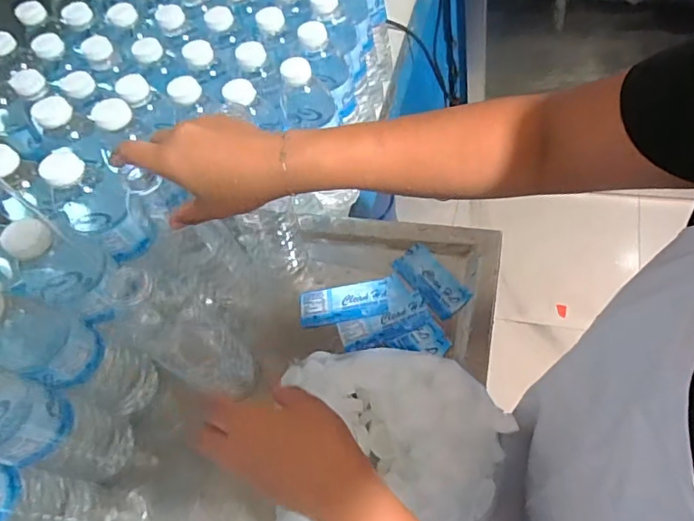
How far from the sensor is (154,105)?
0.61 metres

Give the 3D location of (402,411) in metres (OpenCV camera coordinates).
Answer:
(0.050, 0.131, 0.433)

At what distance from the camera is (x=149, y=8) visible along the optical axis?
0.72 m

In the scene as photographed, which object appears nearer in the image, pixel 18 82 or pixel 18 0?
pixel 18 82

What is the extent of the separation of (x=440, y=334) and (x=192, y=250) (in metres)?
0.31

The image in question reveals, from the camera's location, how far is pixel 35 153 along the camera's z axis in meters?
0.71

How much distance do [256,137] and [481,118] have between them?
176 mm

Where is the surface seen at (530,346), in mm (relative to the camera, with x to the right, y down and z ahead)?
(539, 253, 1411)

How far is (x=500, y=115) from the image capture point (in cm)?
38.8

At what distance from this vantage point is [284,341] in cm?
70.4

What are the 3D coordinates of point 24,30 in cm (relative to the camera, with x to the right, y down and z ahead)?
(-38.2, -27.8, 71.5)

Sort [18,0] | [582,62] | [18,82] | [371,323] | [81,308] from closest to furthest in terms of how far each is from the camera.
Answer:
[81,308] < [371,323] < [18,82] < [18,0] < [582,62]

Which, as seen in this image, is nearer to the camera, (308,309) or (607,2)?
(308,309)

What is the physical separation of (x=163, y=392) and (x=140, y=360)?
4.1cm

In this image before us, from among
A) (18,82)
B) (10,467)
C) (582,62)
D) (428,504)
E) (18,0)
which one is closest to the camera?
(428,504)

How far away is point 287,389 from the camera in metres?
0.40

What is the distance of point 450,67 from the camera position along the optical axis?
143.2cm

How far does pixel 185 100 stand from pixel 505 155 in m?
0.35

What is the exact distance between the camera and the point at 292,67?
0.56 m

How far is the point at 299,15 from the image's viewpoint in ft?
2.22

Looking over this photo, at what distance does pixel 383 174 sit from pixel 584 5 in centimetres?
214.3

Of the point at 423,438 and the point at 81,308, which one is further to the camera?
the point at 81,308

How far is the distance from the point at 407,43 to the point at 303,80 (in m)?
0.42
